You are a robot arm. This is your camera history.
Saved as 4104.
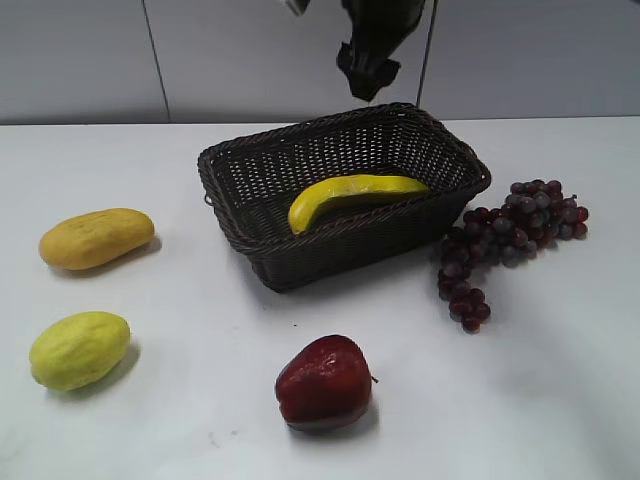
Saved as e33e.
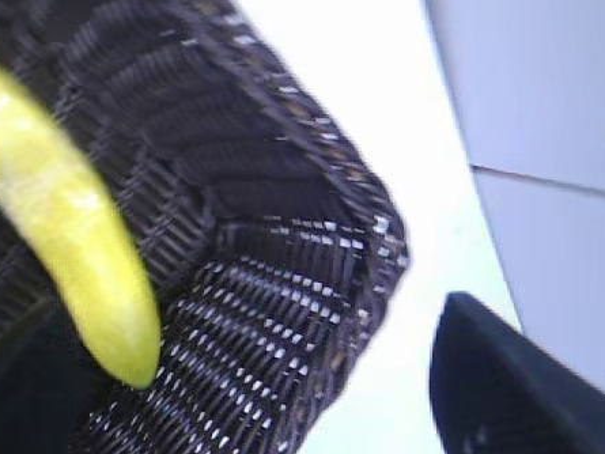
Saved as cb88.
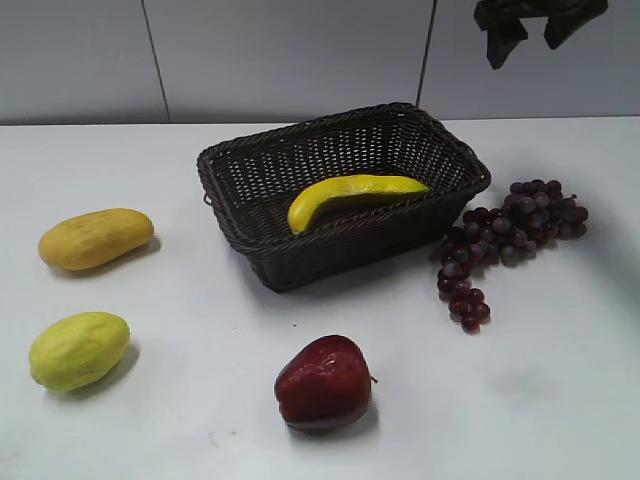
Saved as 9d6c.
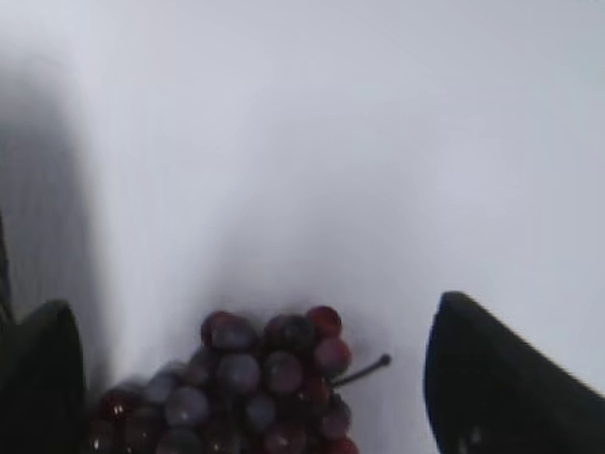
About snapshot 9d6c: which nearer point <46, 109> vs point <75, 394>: Point <75, 394>.
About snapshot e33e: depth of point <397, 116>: 38 centimeters.
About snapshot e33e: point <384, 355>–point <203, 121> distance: 19 centimeters.
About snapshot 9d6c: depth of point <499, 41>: 34 centimeters.
